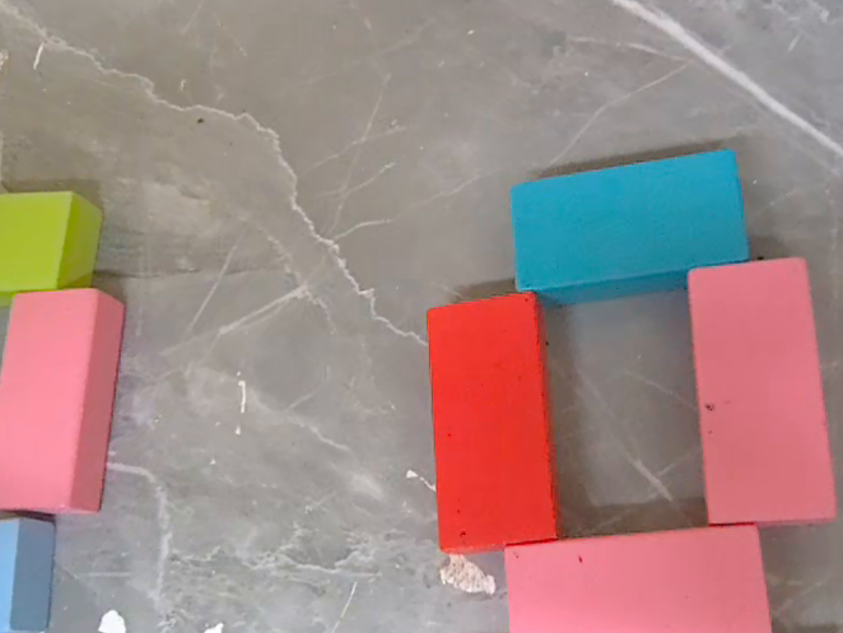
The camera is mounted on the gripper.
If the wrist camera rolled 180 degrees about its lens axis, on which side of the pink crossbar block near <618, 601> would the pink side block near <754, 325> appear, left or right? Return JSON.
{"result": "left"}
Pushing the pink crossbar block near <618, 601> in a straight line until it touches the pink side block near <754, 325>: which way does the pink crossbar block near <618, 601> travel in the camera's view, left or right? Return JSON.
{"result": "right"}
